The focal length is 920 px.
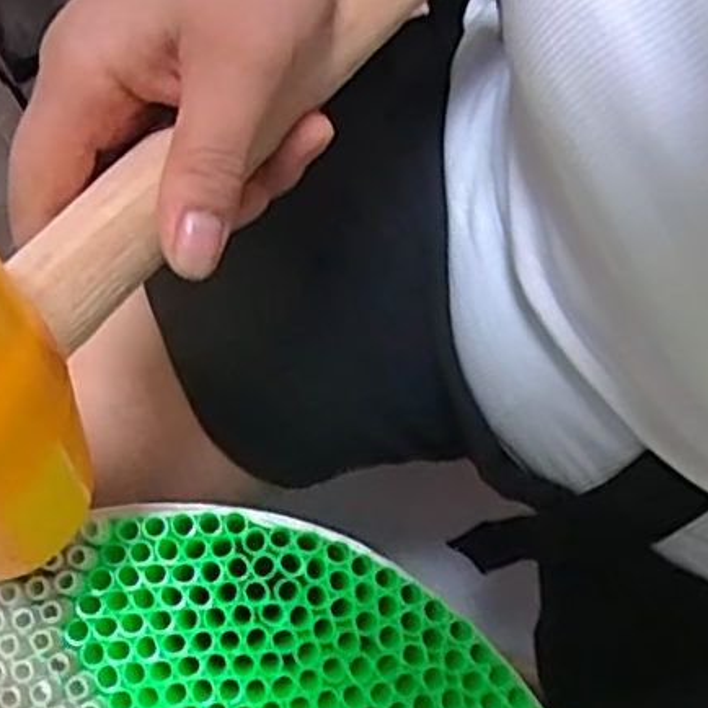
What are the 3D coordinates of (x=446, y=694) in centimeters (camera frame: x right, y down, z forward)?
(2.9, 11.3, 31.1)

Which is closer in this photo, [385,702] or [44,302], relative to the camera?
[44,302]

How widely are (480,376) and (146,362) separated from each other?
14.5 cm

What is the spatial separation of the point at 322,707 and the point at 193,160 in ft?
0.598

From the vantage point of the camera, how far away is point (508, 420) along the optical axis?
0.410 meters

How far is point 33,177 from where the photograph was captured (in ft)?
0.781

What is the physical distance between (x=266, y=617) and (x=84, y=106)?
0.576ft

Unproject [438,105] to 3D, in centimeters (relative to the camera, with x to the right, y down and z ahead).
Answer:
(3.6, -11.4, 43.2)

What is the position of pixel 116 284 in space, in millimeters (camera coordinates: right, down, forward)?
(-64, -19, 241)

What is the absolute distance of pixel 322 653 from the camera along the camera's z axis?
1.009 ft

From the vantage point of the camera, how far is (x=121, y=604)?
0.304 metres

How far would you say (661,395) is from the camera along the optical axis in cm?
32.3

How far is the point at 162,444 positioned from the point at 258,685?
11.7 cm

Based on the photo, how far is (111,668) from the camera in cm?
29.8

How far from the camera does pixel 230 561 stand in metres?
0.311

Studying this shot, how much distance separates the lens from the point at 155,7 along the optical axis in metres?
0.230

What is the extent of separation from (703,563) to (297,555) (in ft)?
0.573

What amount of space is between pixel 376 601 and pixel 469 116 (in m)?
0.214

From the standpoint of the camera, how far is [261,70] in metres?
0.238
